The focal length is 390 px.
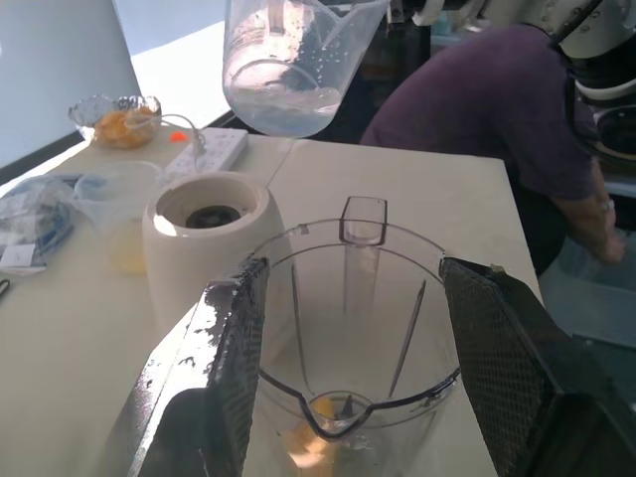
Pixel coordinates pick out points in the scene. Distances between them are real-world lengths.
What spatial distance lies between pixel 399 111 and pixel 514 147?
0.247 meters

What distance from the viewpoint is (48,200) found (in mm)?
533

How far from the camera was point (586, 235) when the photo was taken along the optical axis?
85.9 cm

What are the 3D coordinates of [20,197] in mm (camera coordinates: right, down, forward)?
(-410, -58, 534)

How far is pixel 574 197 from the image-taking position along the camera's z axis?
78.2 cm

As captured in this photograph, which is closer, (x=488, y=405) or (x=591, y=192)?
(x=488, y=405)

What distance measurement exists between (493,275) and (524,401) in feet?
0.083

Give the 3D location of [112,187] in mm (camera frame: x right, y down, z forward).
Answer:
(-236, -60, 450)

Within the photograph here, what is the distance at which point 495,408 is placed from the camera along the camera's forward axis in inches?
2.89

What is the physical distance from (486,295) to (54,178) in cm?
65.8

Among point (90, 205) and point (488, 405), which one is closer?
point (488, 405)

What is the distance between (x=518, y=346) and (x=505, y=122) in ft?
2.592

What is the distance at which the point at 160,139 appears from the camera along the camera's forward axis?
75.2 cm

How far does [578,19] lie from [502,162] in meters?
0.524

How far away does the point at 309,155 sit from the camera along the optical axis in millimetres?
720

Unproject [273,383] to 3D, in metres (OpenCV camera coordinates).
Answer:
(-0.016, 0.054, 0.145)

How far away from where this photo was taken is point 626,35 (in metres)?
0.255

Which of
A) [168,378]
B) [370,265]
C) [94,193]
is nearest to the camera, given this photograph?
[168,378]

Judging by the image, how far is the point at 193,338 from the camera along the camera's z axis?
2.56 inches

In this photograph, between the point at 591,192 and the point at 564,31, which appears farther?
the point at 591,192

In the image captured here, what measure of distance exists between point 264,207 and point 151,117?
1.691 ft

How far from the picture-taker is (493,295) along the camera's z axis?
0.073 metres

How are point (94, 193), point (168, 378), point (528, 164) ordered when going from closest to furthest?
point (168, 378)
point (94, 193)
point (528, 164)
